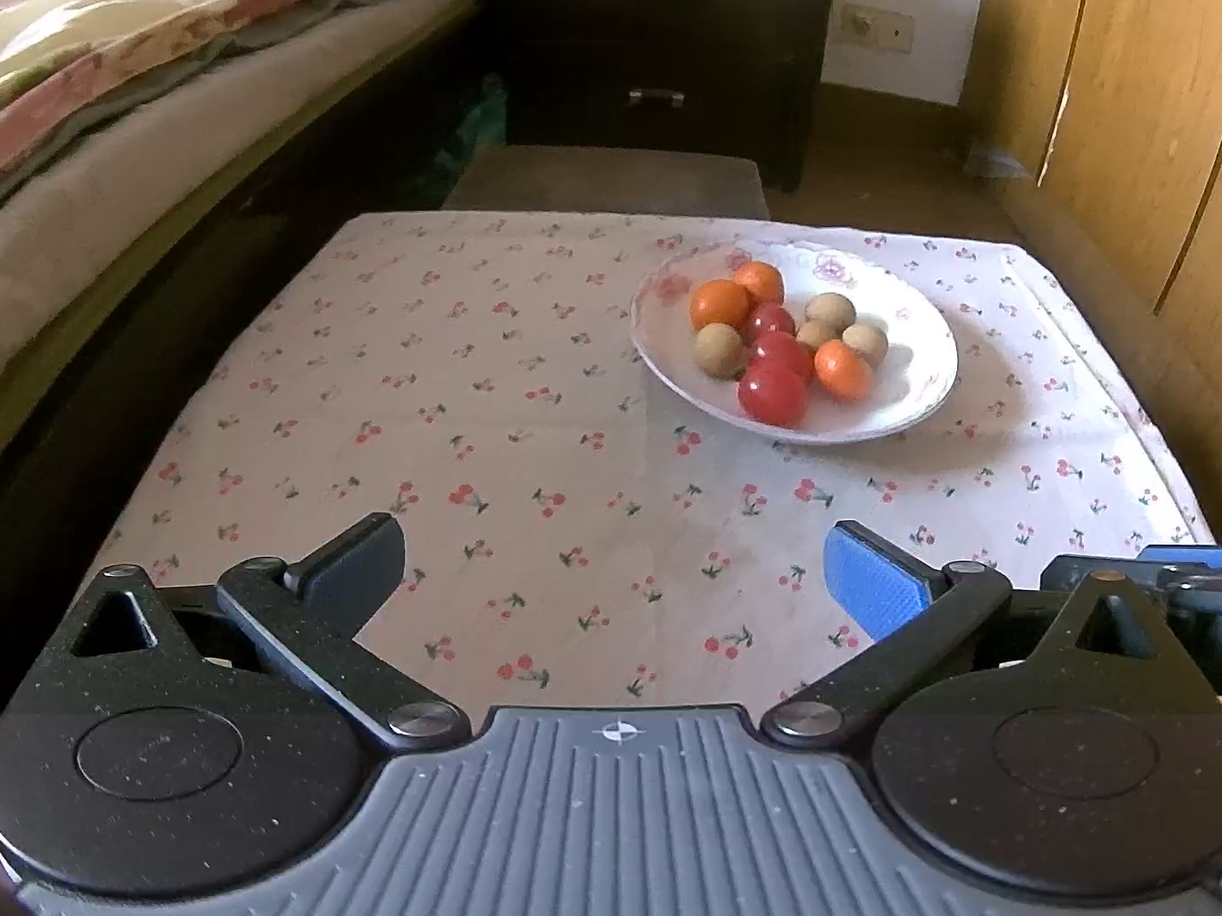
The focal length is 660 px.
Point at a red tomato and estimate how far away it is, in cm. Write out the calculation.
Location: (774, 393)
Edges: (738, 387), (807, 401)
Span in the image = √((807 − 738)² + (401 − 387)²) = 70 px
Physical span ≈ 3.5 cm
Depth = focal length × physical span / span in the image = 660 × 3.5 / 70 = 33.0 cm
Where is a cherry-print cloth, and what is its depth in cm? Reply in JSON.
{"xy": [603, 543], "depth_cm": 27.9}
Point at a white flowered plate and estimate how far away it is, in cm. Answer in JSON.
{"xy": [919, 370], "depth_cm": 34.5}
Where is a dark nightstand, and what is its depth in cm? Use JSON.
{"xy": [676, 26], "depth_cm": 97.3}
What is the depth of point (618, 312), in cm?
41.4
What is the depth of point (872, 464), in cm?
31.3
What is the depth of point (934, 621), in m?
0.078
